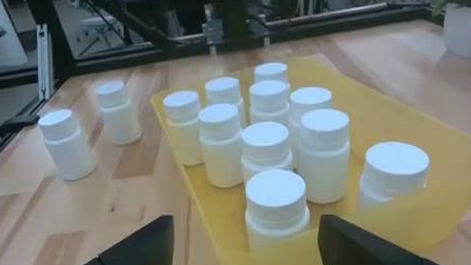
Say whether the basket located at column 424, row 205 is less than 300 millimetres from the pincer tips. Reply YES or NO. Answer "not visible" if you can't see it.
YES
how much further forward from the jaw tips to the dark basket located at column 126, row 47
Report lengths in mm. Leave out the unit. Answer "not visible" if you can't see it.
not visible
